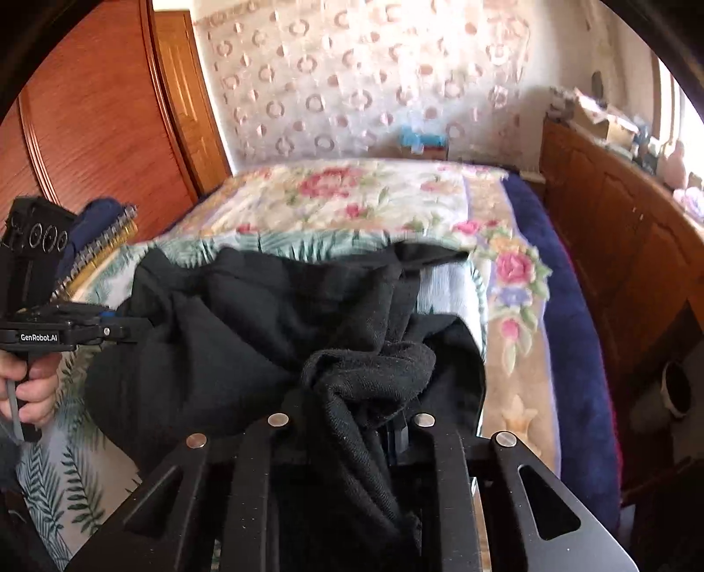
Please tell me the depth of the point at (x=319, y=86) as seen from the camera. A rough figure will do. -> 140cm.
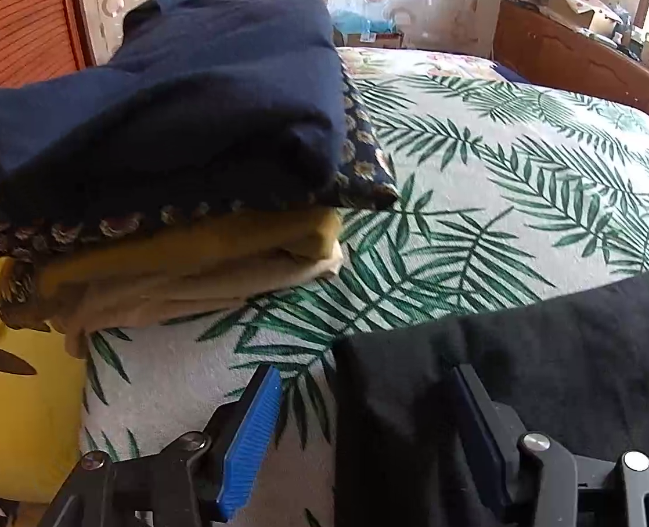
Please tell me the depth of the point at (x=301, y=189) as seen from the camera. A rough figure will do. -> 10cm.
